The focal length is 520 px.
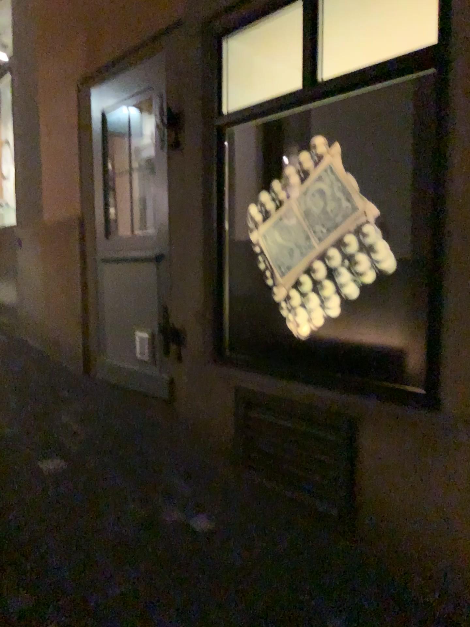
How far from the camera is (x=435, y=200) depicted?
1.74 meters

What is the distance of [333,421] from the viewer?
2039 mm

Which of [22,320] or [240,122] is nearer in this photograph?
[240,122]

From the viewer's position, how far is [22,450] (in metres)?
2.66

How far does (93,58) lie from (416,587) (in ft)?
11.2

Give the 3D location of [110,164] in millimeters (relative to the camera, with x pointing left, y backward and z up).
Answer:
(806, -3396, 927)

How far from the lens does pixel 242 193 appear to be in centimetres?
252

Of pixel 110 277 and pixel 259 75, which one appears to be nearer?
pixel 259 75

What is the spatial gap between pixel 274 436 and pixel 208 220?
1.10 m

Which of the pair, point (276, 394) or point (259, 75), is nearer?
point (276, 394)

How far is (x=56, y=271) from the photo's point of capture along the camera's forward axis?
3.99m

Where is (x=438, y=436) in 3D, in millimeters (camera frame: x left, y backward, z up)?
(-666, -1703, -422)

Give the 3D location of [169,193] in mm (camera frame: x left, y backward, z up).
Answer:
(356, -2855, 619)

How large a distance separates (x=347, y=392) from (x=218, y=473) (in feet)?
2.76

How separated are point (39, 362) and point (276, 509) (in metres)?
2.50

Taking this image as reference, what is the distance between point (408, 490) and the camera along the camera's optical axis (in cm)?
178

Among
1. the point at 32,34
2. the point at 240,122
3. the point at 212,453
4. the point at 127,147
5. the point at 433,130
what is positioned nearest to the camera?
the point at 433,130

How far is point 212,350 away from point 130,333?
2.72ft

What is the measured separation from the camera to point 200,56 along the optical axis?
265cm

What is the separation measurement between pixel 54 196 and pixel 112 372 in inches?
59.5

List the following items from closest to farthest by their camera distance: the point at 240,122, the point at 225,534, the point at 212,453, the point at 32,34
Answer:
1. the point at 225,534
2. the point at 240,122
3. the point at 212,453
4. the point at 32,34

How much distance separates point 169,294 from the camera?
9.63ft

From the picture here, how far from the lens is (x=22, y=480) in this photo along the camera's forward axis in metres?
2.38
